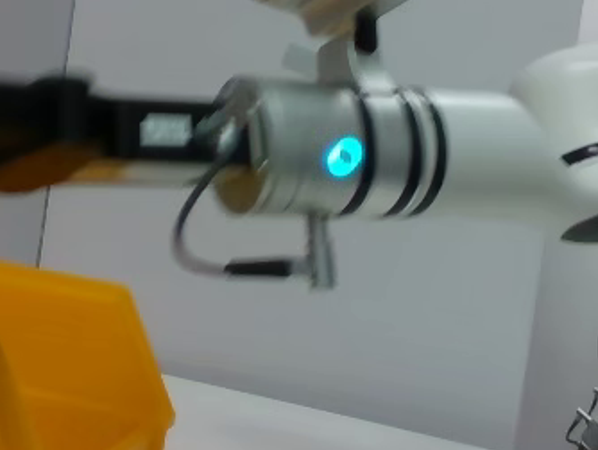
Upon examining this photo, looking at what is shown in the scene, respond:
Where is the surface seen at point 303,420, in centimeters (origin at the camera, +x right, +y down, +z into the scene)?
(0.3, 14.1, 80.4)

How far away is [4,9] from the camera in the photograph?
2.596ft

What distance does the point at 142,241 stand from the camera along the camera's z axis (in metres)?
0.89

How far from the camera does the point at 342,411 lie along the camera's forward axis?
34.44 inches

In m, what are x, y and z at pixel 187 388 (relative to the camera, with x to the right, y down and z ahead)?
(-0.086, 0.125, 0.840)

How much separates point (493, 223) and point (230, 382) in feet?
0.80

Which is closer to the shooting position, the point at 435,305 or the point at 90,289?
the point at 90,289

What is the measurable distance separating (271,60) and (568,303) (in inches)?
73.35

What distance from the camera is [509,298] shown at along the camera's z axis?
0.85m

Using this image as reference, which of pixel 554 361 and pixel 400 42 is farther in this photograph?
pixel 554 361

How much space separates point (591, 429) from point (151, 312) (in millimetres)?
1350

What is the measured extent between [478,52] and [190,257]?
280mm

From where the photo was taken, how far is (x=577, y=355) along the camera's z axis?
8.506 ft

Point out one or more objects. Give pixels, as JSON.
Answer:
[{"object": "trash can", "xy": [24, 391]}]

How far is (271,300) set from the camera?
0.88 metres

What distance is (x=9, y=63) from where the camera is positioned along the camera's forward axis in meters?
0.81

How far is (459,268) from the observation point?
0.85 m
